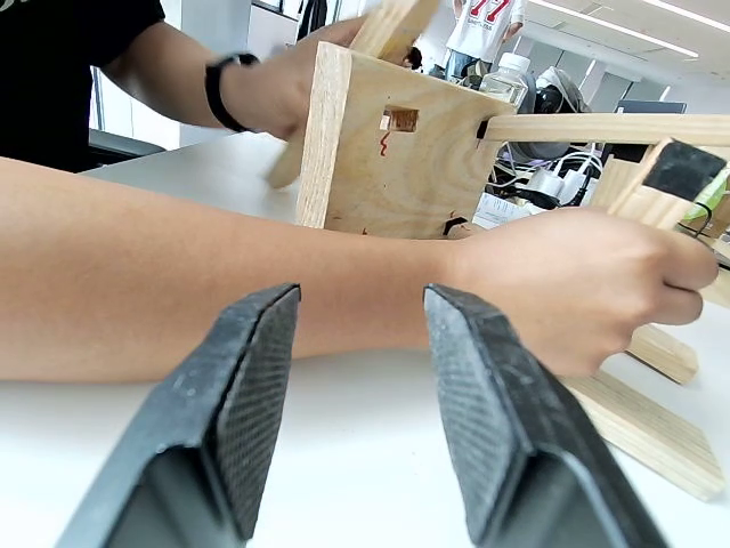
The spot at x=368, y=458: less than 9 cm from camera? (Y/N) N
